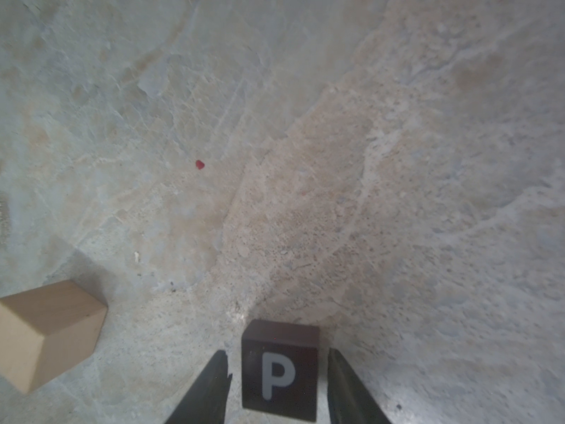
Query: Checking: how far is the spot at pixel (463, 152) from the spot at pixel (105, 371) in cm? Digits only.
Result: 18.7
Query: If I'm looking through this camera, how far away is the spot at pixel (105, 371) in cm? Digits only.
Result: 12.0
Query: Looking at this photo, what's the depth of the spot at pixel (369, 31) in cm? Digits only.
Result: 8.9
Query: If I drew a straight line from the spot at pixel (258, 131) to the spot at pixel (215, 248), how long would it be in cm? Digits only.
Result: 5.0
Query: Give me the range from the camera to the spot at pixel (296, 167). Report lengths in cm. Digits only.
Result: 9.6
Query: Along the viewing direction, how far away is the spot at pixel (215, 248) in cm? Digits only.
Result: 10.4
